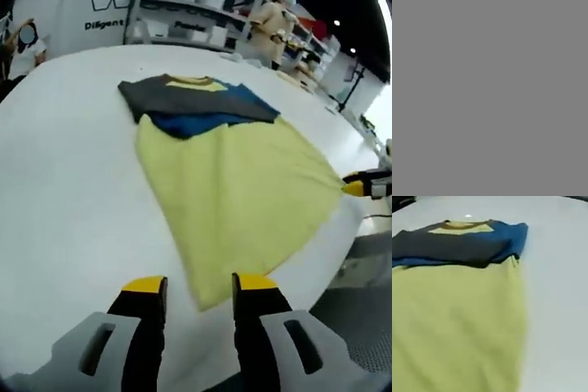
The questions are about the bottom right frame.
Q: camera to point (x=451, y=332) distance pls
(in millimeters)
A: Maybe 170 millimetres.
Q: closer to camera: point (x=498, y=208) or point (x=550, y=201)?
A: Point (x=498, y=208).
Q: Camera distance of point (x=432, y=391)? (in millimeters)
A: Depth: 123 millimetres.
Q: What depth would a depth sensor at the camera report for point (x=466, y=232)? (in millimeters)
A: Point (x=466, y=232) sits about 374 millimetres away.
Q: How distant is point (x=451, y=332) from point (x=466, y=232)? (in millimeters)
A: Somewhere around 268 millimetres.
